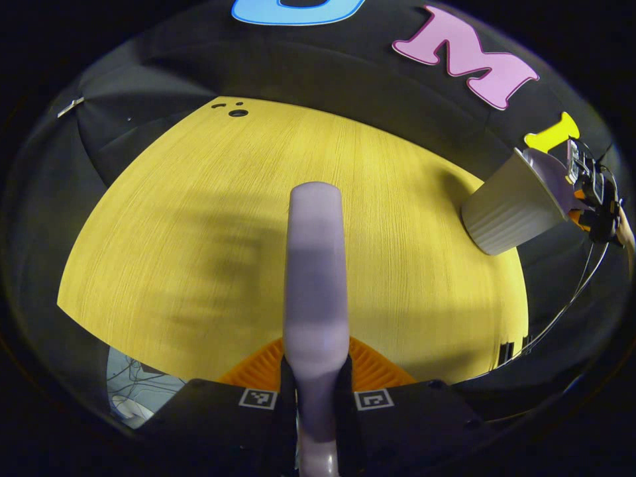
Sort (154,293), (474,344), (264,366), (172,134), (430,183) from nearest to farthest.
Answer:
(264,366), (154,293), (474,344), (172,134), (430,183)

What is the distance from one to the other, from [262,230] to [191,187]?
0.156 metres

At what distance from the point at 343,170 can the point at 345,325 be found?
1.196ft

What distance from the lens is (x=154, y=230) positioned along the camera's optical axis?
9.67 inches

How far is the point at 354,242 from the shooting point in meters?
0.321

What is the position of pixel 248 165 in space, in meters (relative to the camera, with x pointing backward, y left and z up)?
(-0.351, 0.126, 0.151)

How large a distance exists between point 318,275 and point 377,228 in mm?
257

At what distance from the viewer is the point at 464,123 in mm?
408

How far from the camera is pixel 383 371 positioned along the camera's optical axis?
0.089 metres

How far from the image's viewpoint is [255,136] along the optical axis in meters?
0.402

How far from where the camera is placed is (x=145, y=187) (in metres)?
0.274

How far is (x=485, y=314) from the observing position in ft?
1.029

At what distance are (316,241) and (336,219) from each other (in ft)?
0.077

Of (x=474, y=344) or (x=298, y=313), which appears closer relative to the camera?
(x=298, y=313)

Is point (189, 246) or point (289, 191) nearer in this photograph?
point (189, 246)

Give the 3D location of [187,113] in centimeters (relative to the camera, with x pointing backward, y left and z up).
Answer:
(-48.2, 42.7, 47.3)

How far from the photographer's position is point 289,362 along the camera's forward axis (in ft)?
0.325
